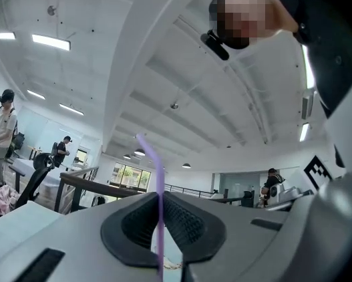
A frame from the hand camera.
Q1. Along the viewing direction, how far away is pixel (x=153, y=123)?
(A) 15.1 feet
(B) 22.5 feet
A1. (A)

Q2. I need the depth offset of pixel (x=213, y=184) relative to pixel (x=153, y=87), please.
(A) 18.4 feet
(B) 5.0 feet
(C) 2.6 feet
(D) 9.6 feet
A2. (D)

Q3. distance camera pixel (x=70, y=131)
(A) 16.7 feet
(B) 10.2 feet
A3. (B)

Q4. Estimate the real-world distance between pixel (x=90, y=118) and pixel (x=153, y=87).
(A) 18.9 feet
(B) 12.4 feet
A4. (B)

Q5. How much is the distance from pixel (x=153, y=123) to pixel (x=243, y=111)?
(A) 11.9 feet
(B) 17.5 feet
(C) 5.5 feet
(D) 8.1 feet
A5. (A)

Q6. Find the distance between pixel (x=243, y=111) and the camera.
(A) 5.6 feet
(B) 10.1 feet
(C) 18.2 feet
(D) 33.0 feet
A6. (B)

